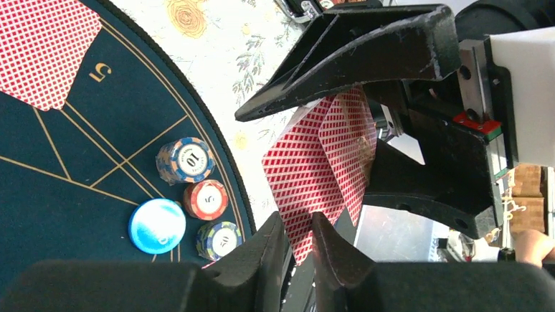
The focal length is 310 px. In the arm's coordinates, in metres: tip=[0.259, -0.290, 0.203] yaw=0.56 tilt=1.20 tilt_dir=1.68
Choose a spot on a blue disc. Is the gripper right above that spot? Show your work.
Blue disc: pixel (157, 222)
Spot straight below the gripper: (298, 214)
Gap right in the image ≈ 0.008 m (measured parallel to the ground, though from here the point appears left of the landing spot)
Gap up in the image ≈ -0.008 m
Image right, in the arm's axes = (cos(yaw), sin(yaw)) = (cos(0.56), sin(0.56)) = (0.847, 0.531)
Image up, in the arm's axes = (-sin(yaw), cos(yaw)) = (-0.531, 0.847)
Move = gap right · image right + gap up · image up = 0.008 · (0.847, 0.531) + (-0.008) · (-0.531, 0.847) = (0.011, -0.003) m
Goal = tip + move = (0.259, -0.290) + (0.011, -0.003) = (0.270, -0.293) m
Distance to move = √(0.011² + (-0.003)²) = 0.011 m
Lined up (within 0.02 m)? 0.011 < 0.02, so yes
